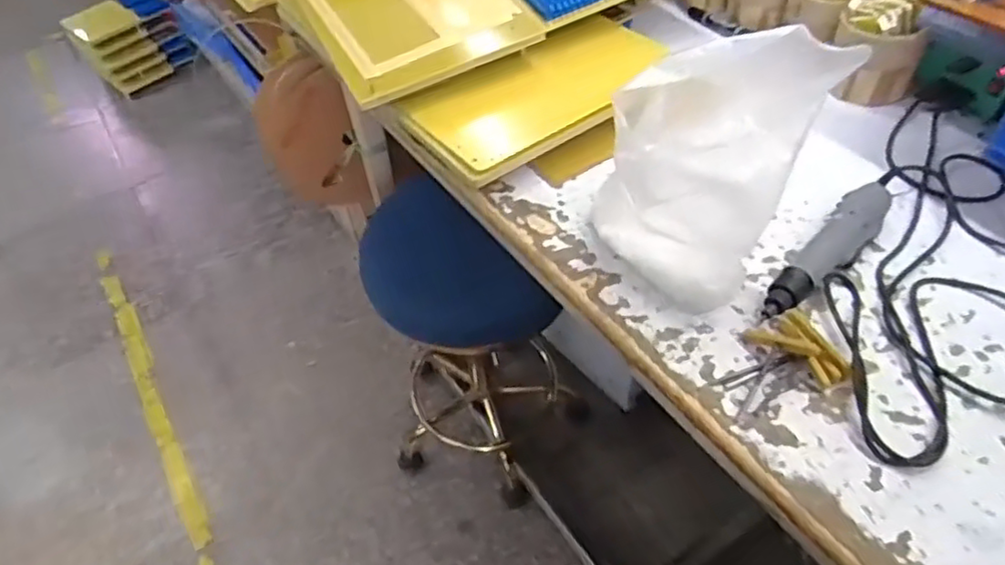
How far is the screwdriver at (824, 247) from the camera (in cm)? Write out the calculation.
Edges: (884, 184), (766, 319)
Real size across the line of sight ≈ 17.2 cm
Size in pixels = √((884 - 766)² + (319 - 184)²) = 179 px
Focal length ≈ 670 px
Depth = focal length × real size / size in pixels = 670 × 17.2 / 179 = 64.4 cm
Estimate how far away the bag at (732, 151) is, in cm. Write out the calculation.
Edges: (803, 26), (655, 290)
Real size across the line of sight ≈ 26.0 cm
Size in pixels = √((803 - 655)² + (290 - 26)²) = 303 px
Depth = focal length × real size / size in pixels = 670 × 26.0 / 303 = 57.5 cm
